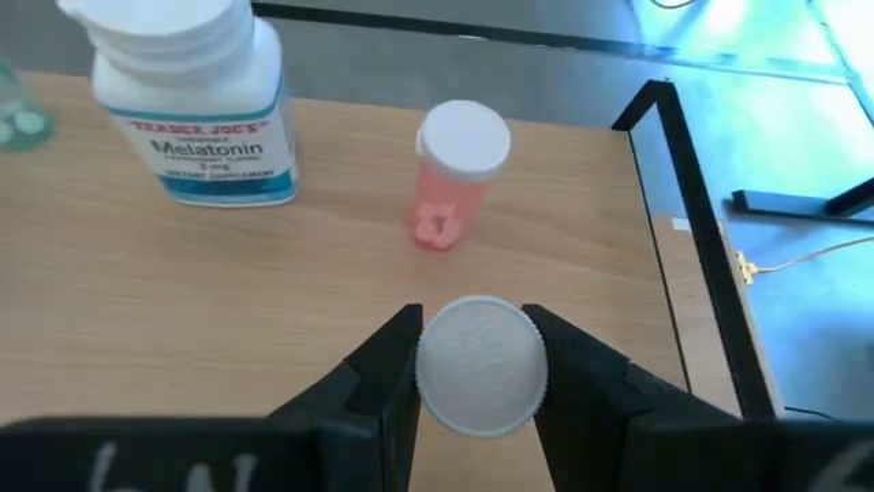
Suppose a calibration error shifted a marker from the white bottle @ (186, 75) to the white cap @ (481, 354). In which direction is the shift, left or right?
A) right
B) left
A
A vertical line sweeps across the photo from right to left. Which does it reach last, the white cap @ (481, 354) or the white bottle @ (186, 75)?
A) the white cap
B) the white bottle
B
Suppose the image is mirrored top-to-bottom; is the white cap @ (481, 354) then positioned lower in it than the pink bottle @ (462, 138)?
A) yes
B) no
B
